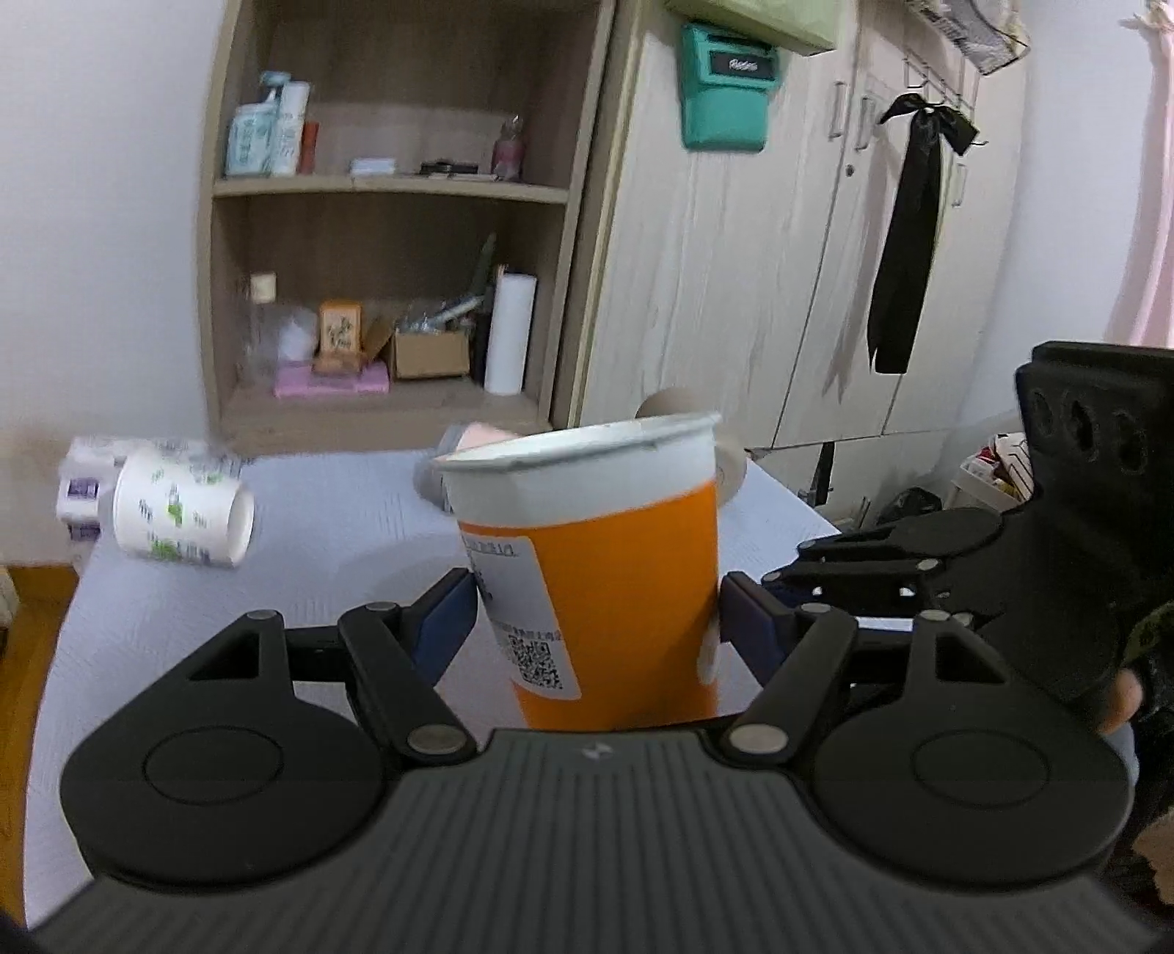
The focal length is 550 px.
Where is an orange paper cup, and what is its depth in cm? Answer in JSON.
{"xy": [588, 531], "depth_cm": 12.5}
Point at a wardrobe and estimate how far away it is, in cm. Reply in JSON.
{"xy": [735, 269], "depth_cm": 73.7}
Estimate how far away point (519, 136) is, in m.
0.806
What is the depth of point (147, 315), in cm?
74.3
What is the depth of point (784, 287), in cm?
78.7
